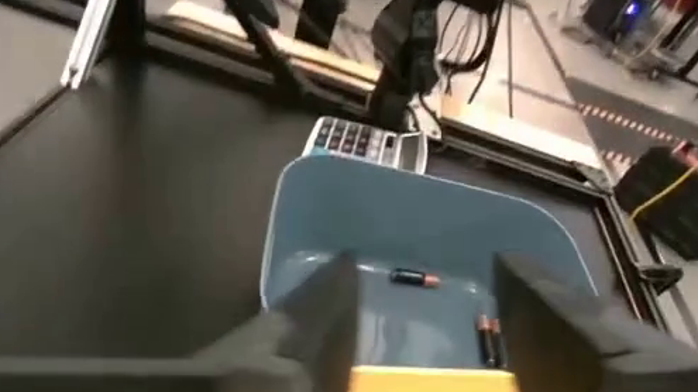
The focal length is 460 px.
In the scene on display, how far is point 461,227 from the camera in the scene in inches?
17.84

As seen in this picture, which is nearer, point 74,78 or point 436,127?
point 74,78

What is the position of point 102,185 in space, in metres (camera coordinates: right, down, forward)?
(-0.234, -0.010, 0.447)

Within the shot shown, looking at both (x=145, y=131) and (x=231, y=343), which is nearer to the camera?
(x=231, y=343)

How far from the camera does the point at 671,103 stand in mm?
3441

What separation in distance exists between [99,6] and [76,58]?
6.4 centimetres

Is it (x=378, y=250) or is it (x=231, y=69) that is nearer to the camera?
(x=378, y=250)

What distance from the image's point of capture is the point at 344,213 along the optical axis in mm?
431

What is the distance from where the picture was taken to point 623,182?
219.4 cm

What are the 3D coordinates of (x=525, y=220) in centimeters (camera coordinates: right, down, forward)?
(17.5, 2.4, 44.0)

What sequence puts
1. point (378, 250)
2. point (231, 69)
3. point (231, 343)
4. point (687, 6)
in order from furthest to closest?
point (687, 6)
point (231, 69)
point (378, 250)
point (231, 343)

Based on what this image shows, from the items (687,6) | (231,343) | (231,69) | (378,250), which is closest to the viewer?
(231,343)

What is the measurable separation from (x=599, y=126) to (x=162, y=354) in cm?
299.0

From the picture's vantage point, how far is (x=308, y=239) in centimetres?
43.8

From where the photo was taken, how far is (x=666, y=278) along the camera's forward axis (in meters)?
0.574

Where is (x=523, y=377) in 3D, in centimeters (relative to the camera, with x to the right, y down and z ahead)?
(3.2, 3.3, 8.2)

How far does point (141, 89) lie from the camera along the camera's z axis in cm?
55.3

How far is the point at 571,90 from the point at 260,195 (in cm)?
303.2

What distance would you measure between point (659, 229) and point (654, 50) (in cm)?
227.6

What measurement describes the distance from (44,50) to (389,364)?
529 mm

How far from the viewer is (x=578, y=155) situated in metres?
0.767

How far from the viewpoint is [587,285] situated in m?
0.381

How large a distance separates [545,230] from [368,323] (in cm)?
19.3
